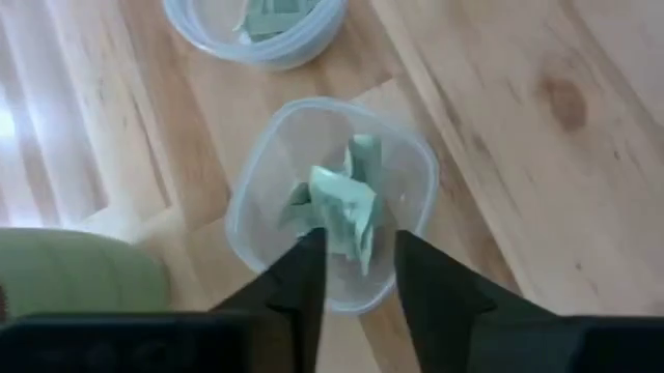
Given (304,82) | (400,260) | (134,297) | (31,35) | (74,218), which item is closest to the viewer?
(400,260)

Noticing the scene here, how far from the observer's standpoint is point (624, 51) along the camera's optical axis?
181 millimetres

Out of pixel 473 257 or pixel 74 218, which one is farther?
pixel 74 218

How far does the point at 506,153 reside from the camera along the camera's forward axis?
0.19 m

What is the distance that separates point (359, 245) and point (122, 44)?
9.50 inches

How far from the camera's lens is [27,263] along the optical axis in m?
0.15

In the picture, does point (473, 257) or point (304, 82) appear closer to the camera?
point (473, 257)

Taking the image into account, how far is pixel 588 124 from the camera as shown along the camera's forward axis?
0.18 meters

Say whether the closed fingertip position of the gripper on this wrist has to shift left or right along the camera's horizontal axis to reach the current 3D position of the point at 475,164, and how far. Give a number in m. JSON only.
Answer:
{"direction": "right", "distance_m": 0.071}

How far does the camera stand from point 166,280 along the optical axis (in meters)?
0.23

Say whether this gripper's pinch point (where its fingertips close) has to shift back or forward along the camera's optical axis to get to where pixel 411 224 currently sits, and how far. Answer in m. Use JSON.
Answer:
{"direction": "forward", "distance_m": 0.085}

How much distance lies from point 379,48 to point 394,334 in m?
0.17

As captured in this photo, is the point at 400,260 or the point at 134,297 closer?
the point at 400,260

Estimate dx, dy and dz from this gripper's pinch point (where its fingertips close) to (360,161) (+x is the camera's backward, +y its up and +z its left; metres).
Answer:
(-0.062, 0.034, -0.003)

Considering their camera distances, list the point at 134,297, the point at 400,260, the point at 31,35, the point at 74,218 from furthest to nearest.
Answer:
1. the point at 31,35
2. the point at 74,218
3. the point at 134,297
4. the point at 400,260

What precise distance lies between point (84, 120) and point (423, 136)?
255 millimetres

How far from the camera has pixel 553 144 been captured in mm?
184

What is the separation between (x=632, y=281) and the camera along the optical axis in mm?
171

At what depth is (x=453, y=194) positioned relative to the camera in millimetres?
194

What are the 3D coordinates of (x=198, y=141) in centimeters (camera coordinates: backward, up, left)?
(-23.4, 3.4, 9.5)

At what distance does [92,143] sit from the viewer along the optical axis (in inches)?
10.02

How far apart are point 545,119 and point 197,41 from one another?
194 millimetres

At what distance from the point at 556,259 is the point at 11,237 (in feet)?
0.88

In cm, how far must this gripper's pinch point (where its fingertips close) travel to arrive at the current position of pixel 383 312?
10.3

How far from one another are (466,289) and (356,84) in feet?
0.55

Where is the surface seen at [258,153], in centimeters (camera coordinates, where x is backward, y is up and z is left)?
(-16.6, 1.8, 3.7)

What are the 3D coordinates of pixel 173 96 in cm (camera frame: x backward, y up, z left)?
(-24.2, 6.7, 11.6)
